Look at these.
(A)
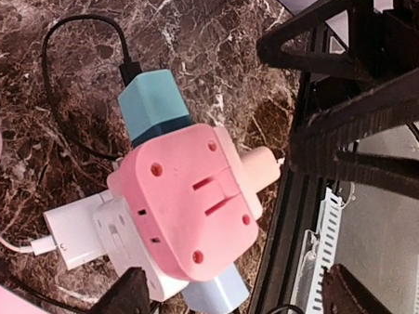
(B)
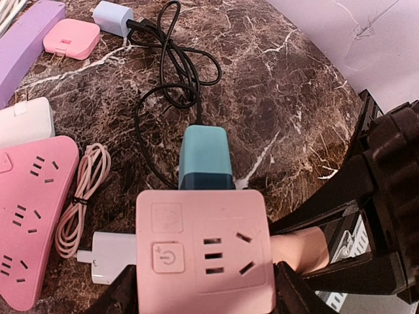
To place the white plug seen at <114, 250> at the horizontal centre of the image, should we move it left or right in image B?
Right
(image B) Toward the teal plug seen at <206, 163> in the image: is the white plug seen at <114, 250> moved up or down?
Up
